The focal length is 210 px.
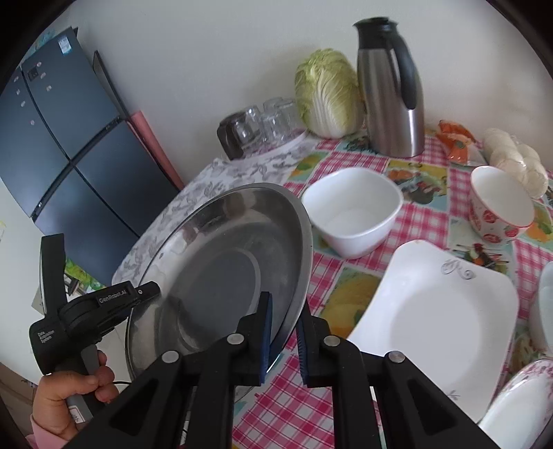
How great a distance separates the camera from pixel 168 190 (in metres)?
1.29

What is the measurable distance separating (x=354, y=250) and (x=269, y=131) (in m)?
0.39

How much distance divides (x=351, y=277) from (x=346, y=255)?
2.8cm

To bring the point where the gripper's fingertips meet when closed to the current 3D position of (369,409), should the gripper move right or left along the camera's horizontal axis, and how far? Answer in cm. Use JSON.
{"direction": "right", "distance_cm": 2.4}

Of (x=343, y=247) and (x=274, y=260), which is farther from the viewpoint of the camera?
(x=343, y=247)

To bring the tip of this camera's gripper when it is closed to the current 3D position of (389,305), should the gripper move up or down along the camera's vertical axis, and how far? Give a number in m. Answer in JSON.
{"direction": "down", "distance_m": 0.026}

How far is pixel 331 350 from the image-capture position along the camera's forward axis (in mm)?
71

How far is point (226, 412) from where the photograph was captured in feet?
0.15

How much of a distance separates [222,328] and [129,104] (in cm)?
164.3

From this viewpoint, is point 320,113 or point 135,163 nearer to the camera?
point 320,113

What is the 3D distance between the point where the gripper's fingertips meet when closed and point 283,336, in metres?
0.03

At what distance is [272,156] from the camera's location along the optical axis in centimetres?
48.6

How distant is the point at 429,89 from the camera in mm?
310

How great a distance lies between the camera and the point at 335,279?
0.799 ft

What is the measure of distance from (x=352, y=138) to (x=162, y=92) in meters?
1.00

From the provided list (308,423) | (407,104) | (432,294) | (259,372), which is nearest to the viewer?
(259,372)

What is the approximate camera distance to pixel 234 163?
520mm

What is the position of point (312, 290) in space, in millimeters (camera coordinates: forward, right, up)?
(246, 38, -56)

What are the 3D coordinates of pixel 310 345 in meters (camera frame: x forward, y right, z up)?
(0.077, 0.012, -0.040)

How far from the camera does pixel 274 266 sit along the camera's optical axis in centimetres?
17.2

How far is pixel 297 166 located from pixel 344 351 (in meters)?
0.40

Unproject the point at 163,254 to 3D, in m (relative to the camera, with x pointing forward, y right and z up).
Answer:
(0.237, -0.147, -0.014)

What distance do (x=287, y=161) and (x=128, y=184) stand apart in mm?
1135

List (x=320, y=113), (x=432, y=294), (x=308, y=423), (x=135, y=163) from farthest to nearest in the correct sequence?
(x=135, y=163)
(x=320, y=113)
(x=432, y=294)
(x=308, y=423)

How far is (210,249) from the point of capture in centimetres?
22.9

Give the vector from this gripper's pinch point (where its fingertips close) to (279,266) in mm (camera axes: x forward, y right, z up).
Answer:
(39, -2, 18)

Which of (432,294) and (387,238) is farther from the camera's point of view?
(387,238)
